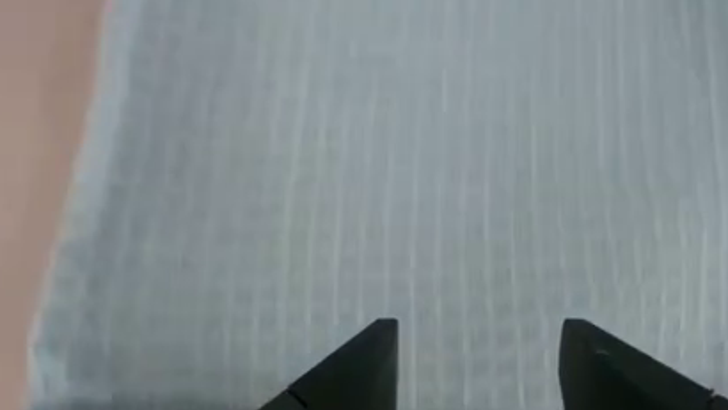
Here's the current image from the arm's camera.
**Question:** What's the depth to point x=563, y=0? Use cm. A rough figure will do.
**Answer:** 19 centimeters, roughly.

**Question:** Estimate the distance between the camera and point x=4, y=61. Use cm. A rough figure will do.
**Answer:** Its depth is about 18 centimeters.

**Question:** depth of point x=20, y=364
Use cm. A rough figure will do.
**Answer:** I'd say 16 centimeters.

**Question:** checking depth order, point x=670, y=309 or point x=371, y=409 nearer the camera?
**Answer:** Going with point x=371, y=409.

**Question:** What's the camera's distance to point x=155, y=103? Use cm. A rough figure will do.
**Answer:** About 18 centimeters from the camera.

**Question:** please estimate depth for point x=540, y=270
Use cm. A rough figure will do.
**Answer:** 16 centimeters, roughly.

